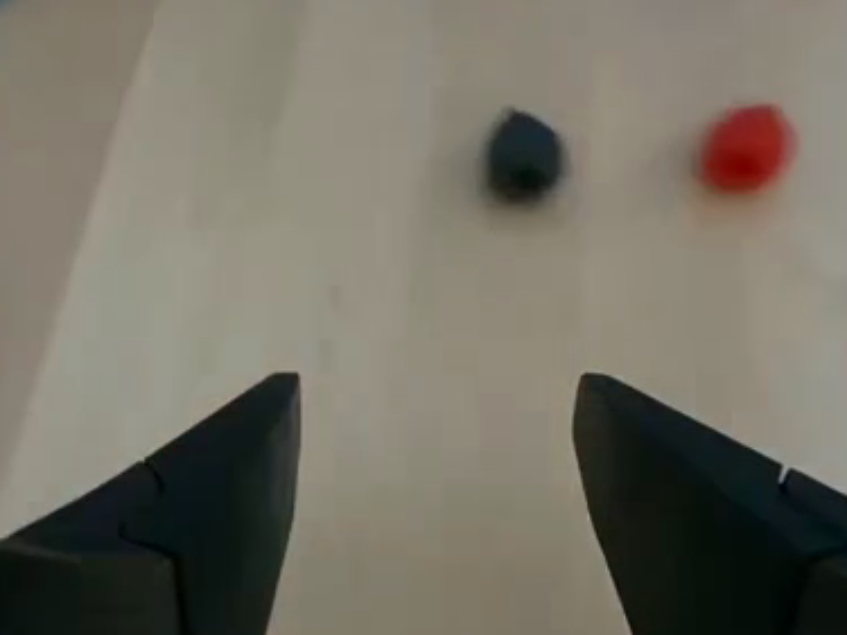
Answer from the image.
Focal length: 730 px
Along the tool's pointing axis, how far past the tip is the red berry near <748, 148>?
Around 10.8 centimeters forward.
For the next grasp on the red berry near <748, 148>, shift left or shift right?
Right, I think.
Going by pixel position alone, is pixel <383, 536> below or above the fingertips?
Pixel <383, 536> appears below the fingertips in the photo.
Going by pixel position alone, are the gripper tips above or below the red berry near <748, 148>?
In the frame, the gripper tips are below the red berry near <748, 148>.
